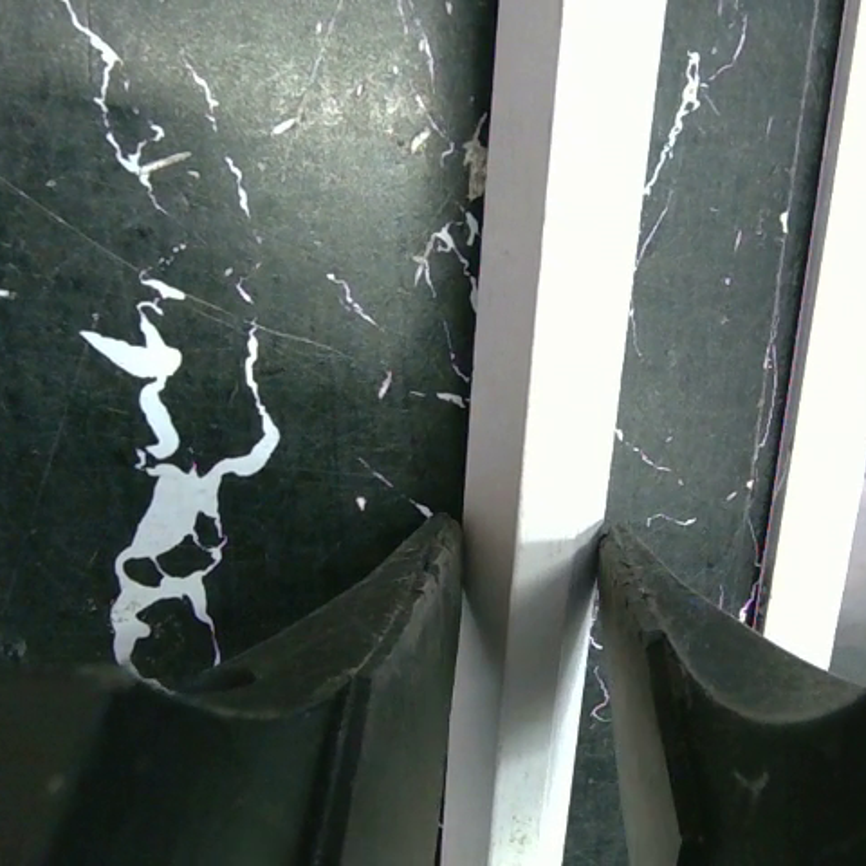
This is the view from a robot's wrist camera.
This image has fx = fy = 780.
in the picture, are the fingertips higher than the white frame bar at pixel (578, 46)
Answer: No.
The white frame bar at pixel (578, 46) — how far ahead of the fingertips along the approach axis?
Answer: 39 mm or so.
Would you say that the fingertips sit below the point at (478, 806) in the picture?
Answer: No.
